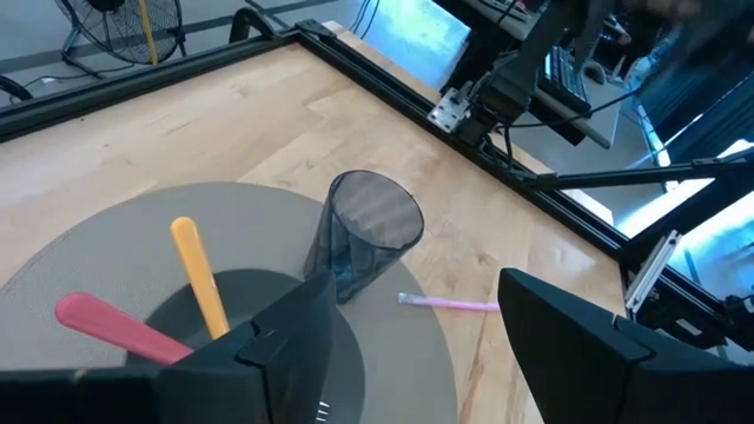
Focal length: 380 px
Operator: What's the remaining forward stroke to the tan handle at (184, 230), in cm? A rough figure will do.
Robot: 15 centimeters
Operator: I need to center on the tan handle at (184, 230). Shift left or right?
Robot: Left
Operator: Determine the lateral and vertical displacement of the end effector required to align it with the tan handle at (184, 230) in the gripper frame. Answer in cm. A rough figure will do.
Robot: Left 15 centimeters, then down 5 centimeters
